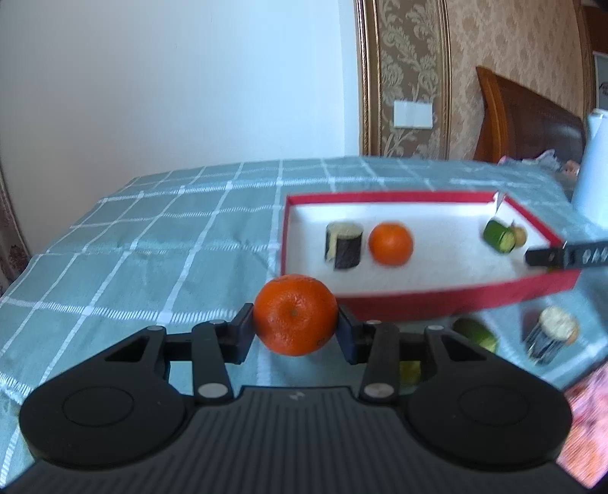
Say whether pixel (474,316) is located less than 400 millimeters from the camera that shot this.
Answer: yes
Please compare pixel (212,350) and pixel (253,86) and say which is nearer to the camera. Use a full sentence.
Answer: Depth-wise, of pixel (212,350) and pixel (253,86), the nearer is pixel (212,350).
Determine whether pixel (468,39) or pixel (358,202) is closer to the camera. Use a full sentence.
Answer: Of pixel (468,39) and pixel (358,202), nearest the camera position is pixel (358,202).
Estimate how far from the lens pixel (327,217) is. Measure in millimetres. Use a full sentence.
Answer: Pixel (327,217) appears at a camera distance of 345 millimeters.
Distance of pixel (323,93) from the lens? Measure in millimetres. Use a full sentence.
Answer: From the viewpoint of this photo, pixel (323,93) is 803 millimeters away.
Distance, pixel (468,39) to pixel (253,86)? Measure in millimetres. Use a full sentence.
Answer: Measured point to point, pixel (468,39) and pixel (253,86) are 937 millimeters apart.
